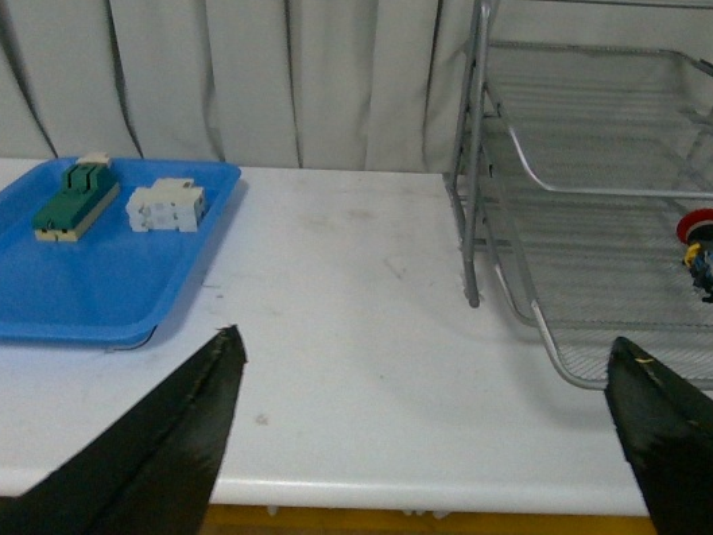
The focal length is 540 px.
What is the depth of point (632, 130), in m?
0.691
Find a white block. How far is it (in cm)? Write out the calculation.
Position in the image: (167, 208)
Edge pixels: (127, 205), (205, 205)
Size in the image = 205 - 127 = 78 px
Real size: about 8.4 cm
Distance = focal length * real size / size in the image = 540 * 8.4 / 78 = 58.2 cm
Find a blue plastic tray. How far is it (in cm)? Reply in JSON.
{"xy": [18, 279], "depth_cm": 52.5}
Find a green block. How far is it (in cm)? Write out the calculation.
Position in the image: (76, 196)
Edge pixels: (42, 240), (108, 164)
Size in the image = sqrt((108 - 42)^2 + (240 - 164)^2) = 101 px
Real size: about 11.8 cm
Distance = focal length * real size / size in the image = 540 * 11.8 / 101 = 63.1 cm
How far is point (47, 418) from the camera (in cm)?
38.9
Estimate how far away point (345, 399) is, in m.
0.411
